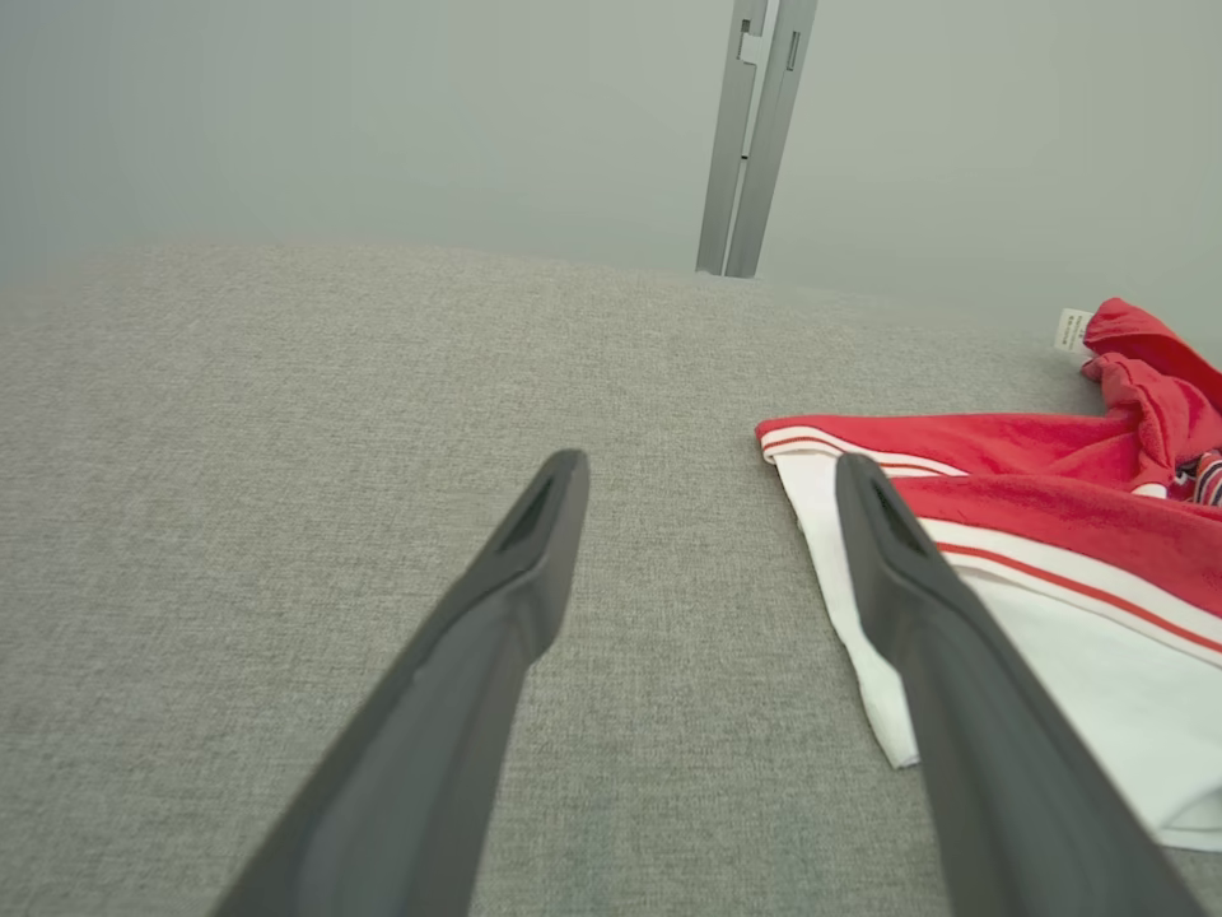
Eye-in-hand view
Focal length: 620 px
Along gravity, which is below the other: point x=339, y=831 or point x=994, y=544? point x=994, y=544
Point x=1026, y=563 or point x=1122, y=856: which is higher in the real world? point x=1122, y=856
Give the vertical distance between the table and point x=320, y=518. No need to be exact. about 0 centimeters
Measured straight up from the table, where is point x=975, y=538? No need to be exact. about 3 centimeters
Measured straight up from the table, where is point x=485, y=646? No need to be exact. about 10 centimeters
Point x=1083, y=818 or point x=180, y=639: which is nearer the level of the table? point x=180, y=639
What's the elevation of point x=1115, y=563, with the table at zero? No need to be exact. about 3 centimeters
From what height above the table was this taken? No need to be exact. about 17 centimeters
